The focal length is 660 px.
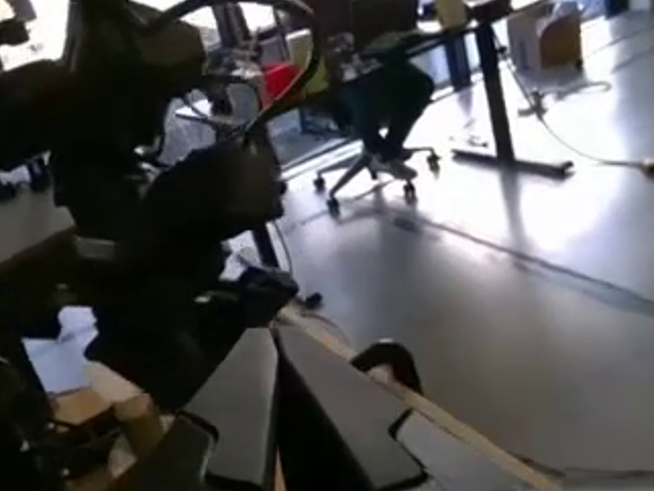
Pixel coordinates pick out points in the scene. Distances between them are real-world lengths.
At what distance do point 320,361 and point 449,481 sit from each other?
1.25 inches

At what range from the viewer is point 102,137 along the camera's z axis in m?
0.352

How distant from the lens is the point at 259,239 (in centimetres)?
290.3

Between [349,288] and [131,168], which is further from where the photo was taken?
[349,288]

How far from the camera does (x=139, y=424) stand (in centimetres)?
65.0

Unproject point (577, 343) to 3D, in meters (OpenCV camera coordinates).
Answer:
(0.721, 0.286, 2.075)

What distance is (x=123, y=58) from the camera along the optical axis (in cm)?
33.0

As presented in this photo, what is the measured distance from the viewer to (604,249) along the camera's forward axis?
98.60 inches

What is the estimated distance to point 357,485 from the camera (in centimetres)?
6.6

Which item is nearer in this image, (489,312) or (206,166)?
(206,166)

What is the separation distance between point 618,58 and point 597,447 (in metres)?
3.360

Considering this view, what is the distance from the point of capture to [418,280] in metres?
2.640

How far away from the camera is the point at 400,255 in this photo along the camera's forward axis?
284.9cm

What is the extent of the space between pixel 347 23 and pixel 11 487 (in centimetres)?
260.2

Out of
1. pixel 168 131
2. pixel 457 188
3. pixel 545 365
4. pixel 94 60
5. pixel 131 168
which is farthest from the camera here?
pixel 457 188

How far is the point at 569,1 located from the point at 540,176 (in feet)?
6.913

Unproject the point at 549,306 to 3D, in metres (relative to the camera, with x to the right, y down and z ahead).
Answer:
(0.704, 0.197, 2.277)

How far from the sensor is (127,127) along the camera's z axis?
35.1cm

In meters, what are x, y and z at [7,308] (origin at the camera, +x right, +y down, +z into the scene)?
(-0.527, 0.105, 1.024)

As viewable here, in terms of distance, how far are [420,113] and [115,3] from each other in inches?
120.46

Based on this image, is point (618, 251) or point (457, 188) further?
point (457, 188)

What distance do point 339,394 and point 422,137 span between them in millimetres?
3895

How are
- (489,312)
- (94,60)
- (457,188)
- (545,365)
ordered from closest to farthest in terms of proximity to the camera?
(94,60)
(545,365)
(489,312)
(457,188)
